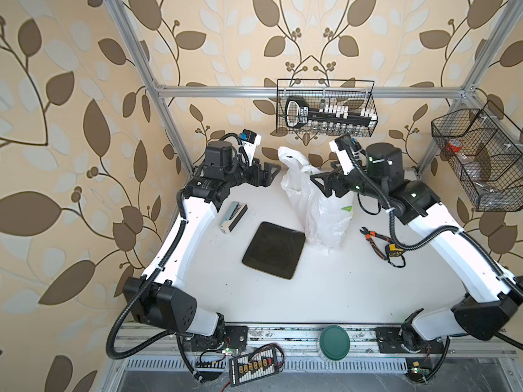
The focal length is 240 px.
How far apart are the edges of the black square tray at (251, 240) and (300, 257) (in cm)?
20.6
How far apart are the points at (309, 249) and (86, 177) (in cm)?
74.3
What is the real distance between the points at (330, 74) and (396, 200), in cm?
62.5
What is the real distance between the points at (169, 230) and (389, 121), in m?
1.080
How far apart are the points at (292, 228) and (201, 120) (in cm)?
61.4
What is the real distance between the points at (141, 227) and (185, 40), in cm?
67.9
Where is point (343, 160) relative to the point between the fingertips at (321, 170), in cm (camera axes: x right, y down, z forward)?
4.8, -1.8, -6.5
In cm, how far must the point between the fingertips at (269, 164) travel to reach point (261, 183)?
9.4
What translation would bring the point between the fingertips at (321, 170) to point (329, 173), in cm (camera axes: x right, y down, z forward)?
0.9, 1.6, -9.9
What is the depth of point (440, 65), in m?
0.871
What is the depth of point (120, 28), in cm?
76.5
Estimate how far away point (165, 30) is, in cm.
79.9
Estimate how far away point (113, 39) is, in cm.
75.8
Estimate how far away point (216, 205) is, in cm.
53.5
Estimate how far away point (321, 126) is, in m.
0.897
